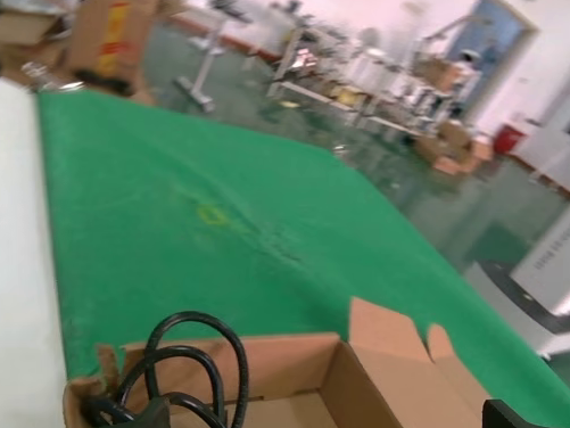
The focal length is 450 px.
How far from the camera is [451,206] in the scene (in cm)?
390.6

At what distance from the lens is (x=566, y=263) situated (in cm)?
206.7

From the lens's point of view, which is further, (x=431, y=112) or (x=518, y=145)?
(x=518, y=145)

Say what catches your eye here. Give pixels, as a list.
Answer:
- cord [216,387]

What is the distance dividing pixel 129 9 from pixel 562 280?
2.171 m

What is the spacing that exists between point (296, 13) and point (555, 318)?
3.871 m

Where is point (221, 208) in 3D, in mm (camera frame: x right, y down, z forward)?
(-78, -6, 552)

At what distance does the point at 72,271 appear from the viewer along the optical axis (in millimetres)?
366

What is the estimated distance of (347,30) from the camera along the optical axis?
5070 millimetres

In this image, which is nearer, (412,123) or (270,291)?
(270,291)

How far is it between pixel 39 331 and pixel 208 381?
12.6cm

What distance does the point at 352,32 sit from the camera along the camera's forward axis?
16.760 feet

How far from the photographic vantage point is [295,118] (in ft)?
13.528

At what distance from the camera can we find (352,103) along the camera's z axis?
4839 millimetres

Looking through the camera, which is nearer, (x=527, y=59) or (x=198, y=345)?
(x=198, y=345)

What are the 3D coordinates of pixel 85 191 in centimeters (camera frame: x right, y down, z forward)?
(-20.5, -2.3, 46.2)

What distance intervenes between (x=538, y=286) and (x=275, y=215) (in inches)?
80.12

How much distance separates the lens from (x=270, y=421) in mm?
328
